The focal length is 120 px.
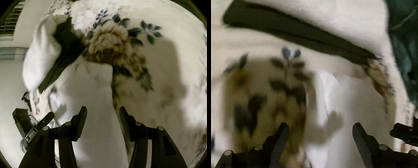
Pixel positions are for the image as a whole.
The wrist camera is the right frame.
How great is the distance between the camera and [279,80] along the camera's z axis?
120mm

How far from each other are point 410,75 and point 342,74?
43.6 centimetres

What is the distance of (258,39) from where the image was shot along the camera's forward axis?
10.9 cm

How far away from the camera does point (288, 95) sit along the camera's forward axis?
123 mm

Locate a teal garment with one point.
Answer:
(412, 28)

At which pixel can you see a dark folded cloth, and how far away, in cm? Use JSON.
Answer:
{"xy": [291, 30], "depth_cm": 11.4}

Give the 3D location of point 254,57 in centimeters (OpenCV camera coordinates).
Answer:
(-6.2, -2.8, 10.5)

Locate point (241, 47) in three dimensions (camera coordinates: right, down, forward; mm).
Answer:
(-76, -39, 97)

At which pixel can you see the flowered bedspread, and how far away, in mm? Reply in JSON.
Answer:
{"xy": [257, 88], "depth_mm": 106}

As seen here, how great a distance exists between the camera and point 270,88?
11.3 cm

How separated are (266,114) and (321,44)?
0.11 meters

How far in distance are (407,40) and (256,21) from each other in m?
0.51

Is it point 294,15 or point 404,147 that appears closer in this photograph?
point 294,15

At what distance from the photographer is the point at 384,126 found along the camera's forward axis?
210mm

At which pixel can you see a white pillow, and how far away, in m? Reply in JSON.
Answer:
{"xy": [319, 8], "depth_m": 0.088}

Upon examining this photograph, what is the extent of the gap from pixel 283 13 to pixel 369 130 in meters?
0.22

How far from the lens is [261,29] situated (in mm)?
109

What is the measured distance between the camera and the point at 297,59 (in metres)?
0.14

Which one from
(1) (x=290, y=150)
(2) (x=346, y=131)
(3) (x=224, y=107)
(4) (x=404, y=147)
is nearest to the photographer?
(3) (x=224, y=107)

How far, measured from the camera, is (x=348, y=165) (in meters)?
0.14

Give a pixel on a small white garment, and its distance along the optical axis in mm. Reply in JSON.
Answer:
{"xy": [338, 109], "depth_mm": 155}

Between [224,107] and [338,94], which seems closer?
[224,107]
